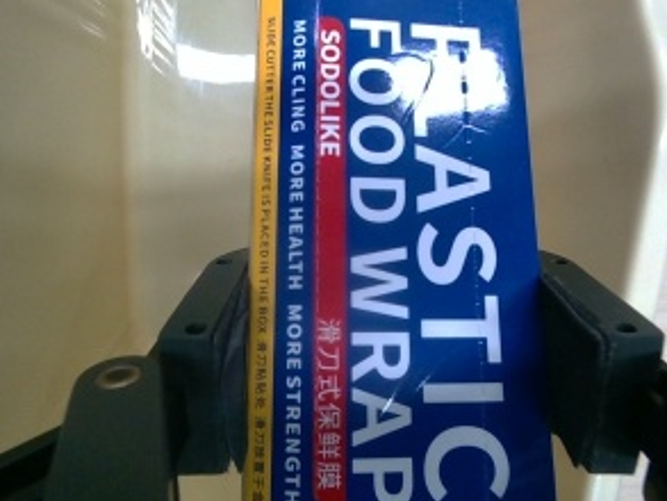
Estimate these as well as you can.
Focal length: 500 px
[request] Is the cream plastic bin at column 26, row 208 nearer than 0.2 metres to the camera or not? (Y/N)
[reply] Y
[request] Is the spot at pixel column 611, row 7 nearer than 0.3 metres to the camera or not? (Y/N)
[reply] Y
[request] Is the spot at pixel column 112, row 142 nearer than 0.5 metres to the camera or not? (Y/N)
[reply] Y
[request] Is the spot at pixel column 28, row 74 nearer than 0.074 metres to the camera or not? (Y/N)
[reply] N
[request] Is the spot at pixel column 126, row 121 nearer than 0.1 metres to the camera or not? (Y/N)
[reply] N
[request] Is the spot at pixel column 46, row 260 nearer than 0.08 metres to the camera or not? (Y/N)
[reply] N
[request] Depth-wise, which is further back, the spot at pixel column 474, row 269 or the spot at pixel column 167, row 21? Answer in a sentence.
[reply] The spot at pixel column 167, row 21 sits farther back.
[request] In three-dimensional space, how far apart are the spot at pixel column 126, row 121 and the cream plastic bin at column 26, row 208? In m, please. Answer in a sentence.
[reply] The distance is about 0.097 metres.
